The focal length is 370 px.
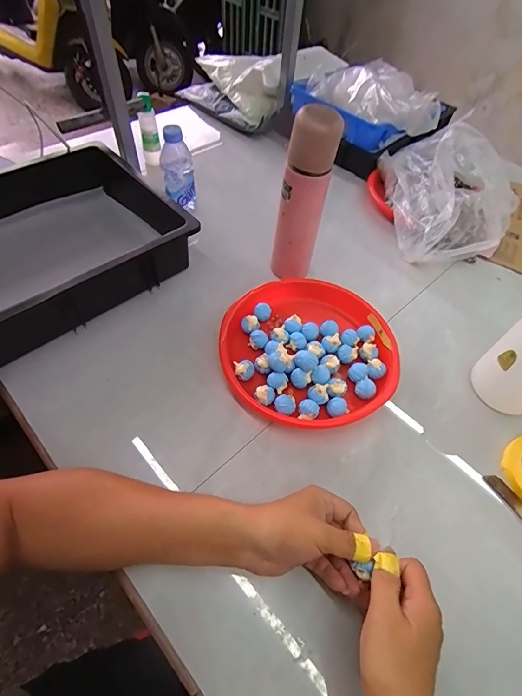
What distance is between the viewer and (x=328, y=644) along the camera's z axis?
0.361 m

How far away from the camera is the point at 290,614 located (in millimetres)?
374

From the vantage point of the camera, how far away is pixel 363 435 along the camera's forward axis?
48.1 cm

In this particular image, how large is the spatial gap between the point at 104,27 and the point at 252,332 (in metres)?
0.513

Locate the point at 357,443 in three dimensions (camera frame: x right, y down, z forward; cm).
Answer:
(12.5, 12.4, 47.5)

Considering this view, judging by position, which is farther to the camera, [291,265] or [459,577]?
[291,265]

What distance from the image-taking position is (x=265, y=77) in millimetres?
843

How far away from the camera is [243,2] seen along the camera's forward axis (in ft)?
6.639

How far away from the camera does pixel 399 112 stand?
74.0cm

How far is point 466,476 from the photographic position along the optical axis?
454mm

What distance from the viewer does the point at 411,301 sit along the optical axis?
0.636m

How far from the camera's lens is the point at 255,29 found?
1.957 m

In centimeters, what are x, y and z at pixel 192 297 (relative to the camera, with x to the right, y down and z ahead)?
(-11.2, -8.4, 60.3)

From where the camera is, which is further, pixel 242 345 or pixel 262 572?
pixel 242 345

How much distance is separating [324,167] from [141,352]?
356mm

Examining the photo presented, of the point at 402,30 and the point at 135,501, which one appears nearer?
the point at 135,501

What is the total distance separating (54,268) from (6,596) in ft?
2.828

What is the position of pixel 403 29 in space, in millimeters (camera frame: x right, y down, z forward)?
(705, -1574, 1810)

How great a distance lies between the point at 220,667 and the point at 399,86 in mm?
1141

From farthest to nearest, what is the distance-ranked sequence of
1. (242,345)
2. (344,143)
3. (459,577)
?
(344,143)
(242,345)
(459,577)

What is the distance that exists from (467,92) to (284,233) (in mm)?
1892

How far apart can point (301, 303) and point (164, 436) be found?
0.289 m

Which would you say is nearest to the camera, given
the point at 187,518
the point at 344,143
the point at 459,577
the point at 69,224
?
the point at 187,518
